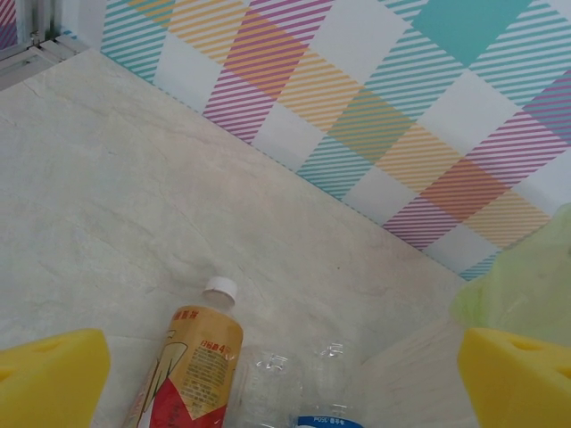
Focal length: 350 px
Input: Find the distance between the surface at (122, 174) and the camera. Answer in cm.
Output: About 40.0 cm
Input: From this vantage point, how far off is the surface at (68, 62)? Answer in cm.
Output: About 45.9 cm
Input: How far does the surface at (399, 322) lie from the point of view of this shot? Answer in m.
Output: About 0.474 m
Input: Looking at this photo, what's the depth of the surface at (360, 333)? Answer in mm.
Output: About 432 mm
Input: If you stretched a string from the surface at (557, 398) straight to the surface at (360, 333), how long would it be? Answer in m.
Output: About 0.388 m
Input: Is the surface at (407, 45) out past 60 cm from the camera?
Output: No
